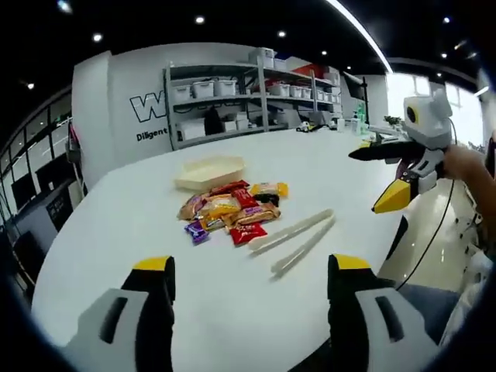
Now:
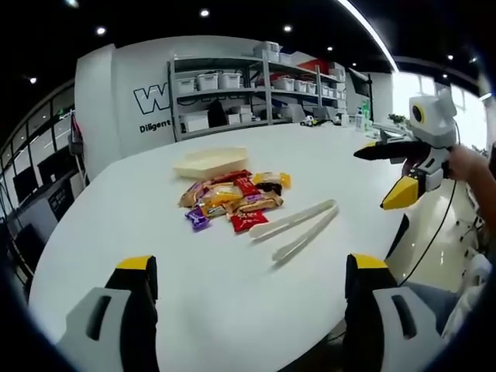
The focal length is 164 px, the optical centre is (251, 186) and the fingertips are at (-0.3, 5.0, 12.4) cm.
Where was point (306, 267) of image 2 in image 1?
[305, 278]
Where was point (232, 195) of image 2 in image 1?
[230, 208]
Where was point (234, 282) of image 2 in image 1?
[235, 294]
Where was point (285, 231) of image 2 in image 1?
[284, 242]
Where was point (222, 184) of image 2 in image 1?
[220, 195]
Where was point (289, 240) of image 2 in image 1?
[287, 251]
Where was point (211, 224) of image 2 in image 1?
[211, 237]
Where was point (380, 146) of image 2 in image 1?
[374, 147]
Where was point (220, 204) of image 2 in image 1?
[219, 216]
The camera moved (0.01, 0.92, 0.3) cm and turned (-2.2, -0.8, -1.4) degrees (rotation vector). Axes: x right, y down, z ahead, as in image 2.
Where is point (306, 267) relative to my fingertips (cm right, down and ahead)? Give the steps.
Same point in image 1: (305, 278)
Lens distortion: too large to triangulate
Depth: about 14.5 cm
Right of the camera: about 5.6 cm
Down from the camera: about 8.3 cm
Offset = (right, down, depth) - fingertips = (5.6, 8.3, 14.5) - (-0.3, 5.0, 12.4) = (5.9, 3.3, 2.1) cm
Is that point where the fingertips would close? no
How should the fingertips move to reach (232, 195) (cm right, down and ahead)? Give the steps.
Same point in image 1: (230, 208)
Lens distortion: small
With the camera's turn undone = (230, 208) rotated by (2.2, 0.8, 1.4) degrees = (232, 201)
Shift in y = 201 - 195 = 6 px, too small to triangulate
Depth: about 26.4 cm
Right of the camera: about -3.1 cm
Down from the camera: about 1.6 cm
Offset = (right, down, depth) - fingertips = (-3.1, 1.6, 26.4) - (-0.3, 5.0, 12.4) = (-2.8, -3.4, 14.0) cm
Is that point where the fingertips would close? no
